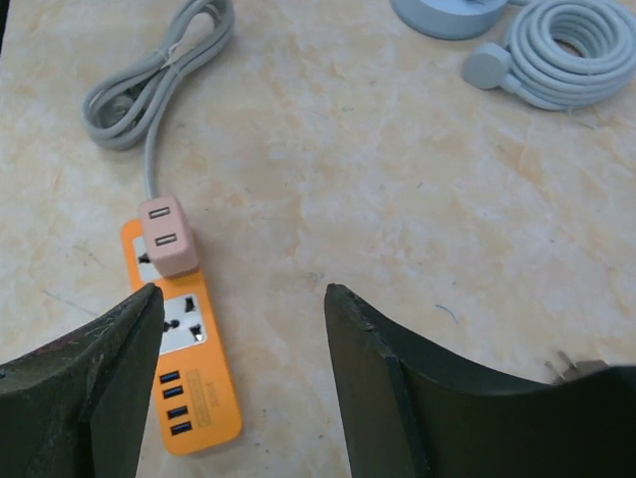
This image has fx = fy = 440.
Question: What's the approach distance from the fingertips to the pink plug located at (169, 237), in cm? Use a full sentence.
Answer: Projected onto the approach axis, the distance from the fingertips to the pink plug located at (169, 237) comes to 8.7 cm.

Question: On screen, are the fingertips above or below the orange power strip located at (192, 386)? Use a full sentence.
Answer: The fingertips appear above the orange power strip located at (192, 386) in the frame.

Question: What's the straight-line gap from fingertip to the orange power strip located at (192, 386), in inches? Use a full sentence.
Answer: The Euclidean distance from the gripper fingertips to the orange power strip located at (192, 386) is 5.9 in.

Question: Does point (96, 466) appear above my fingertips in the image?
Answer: No.

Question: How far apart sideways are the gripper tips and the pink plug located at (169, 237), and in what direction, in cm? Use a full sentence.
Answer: The sideways correction needed to align the end effector with the pink plug located at (169, 237) is 4.8 cm to the left.

